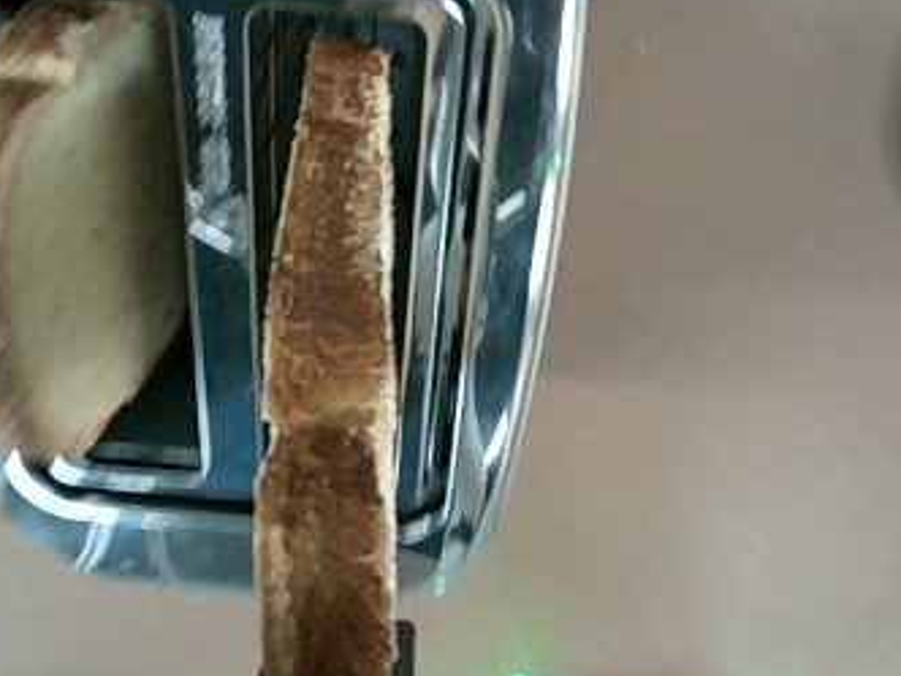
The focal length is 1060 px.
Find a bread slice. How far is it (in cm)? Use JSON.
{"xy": [50, 191], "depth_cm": 20.8}
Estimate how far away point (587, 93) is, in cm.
40.9
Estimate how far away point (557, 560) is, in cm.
57.7
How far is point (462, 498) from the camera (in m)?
0.29
